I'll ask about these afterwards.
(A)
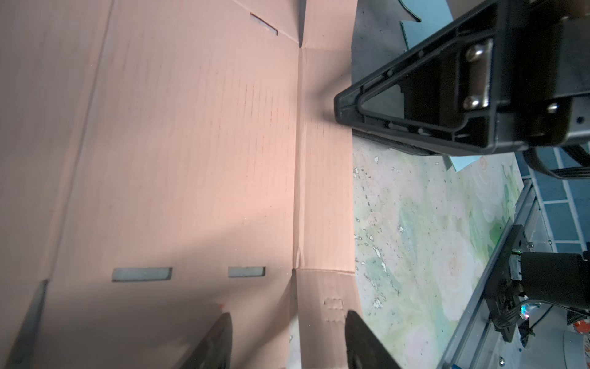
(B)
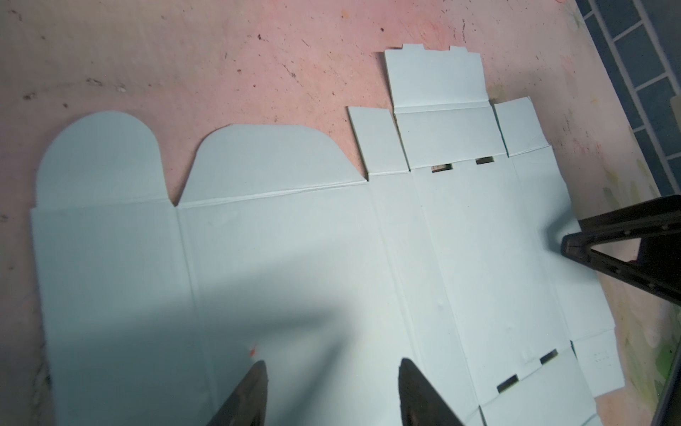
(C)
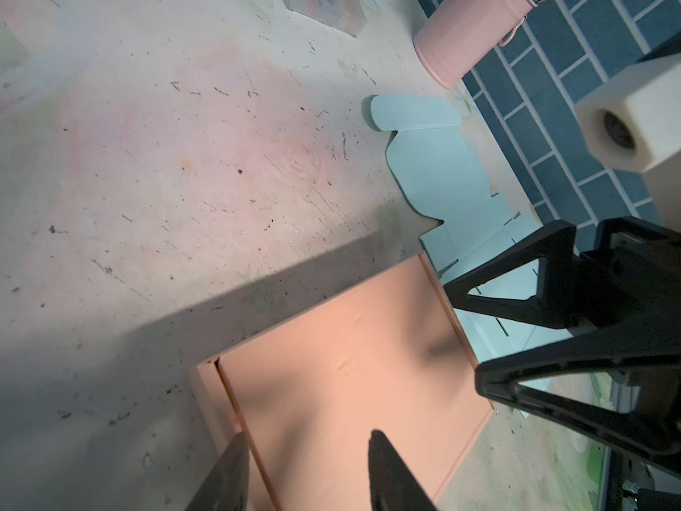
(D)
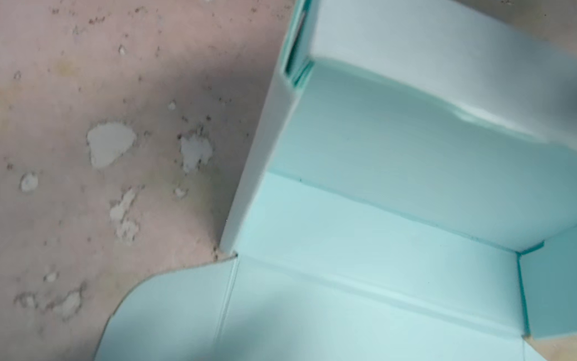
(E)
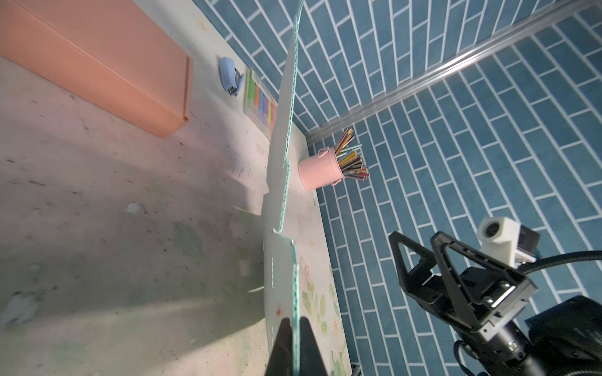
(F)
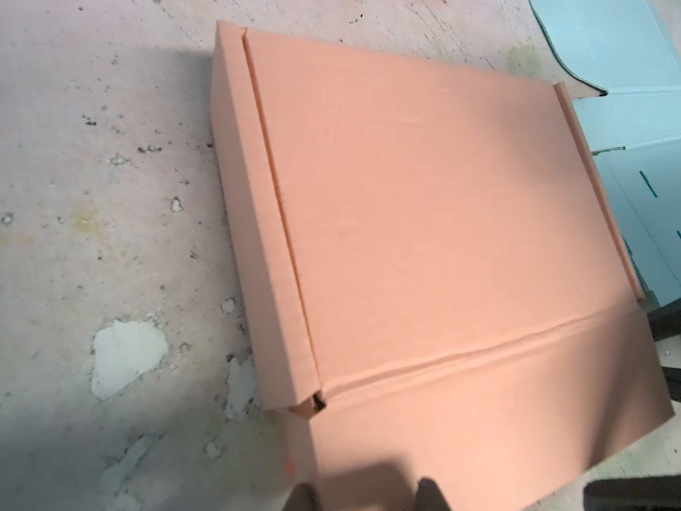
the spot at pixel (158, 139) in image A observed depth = 9.5cm
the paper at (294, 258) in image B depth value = 12.3cm
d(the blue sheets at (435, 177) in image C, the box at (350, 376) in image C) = 27.2cm
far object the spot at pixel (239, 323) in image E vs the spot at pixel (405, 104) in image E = The spot at pixel (405, 104) in image E
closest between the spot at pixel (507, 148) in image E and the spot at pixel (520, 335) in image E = The spot at pixel (520, 335) in image E
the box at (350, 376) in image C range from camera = 12.6cm
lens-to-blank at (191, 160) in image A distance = 10.1cm
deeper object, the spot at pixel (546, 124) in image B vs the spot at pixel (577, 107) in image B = The spot at pixel (577, 107) in image B
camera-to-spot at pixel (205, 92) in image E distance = 35.0cm
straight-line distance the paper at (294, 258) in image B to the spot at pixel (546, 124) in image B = 32.8cm
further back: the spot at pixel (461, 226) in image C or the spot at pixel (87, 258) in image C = The spot at pixel (461, 226) in image C
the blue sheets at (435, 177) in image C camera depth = 34.4cm
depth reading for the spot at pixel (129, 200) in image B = 10.0cm
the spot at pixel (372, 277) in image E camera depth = 65.0cm
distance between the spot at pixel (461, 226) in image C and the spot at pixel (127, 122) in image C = 31.6cm
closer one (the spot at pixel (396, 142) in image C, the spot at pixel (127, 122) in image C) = The spot at pixel (127, 122) in image C
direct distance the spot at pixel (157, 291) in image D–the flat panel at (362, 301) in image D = 8.5cm
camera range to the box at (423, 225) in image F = 11.6cm
